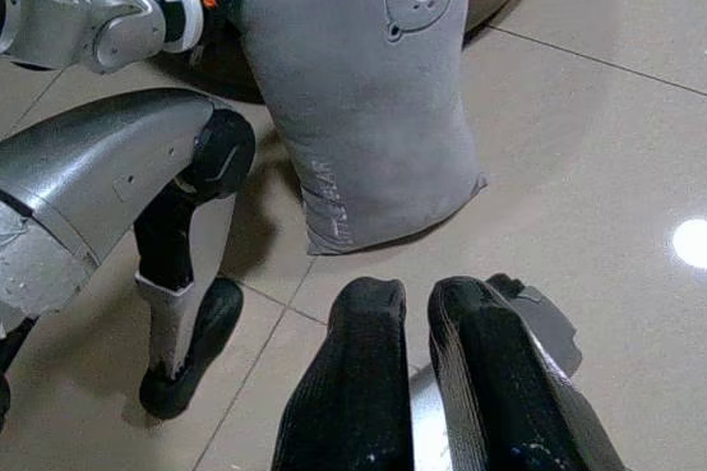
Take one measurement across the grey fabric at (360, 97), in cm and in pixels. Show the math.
Real size: about 22.7 cm
Edges: (266, 103), (460, 92)
Apparent size = sqrt((460 - 266)^2 + (103 - 92)^2) = 194 px
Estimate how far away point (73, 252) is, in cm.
34.2
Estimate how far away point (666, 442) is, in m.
0.619
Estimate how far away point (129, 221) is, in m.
0.394
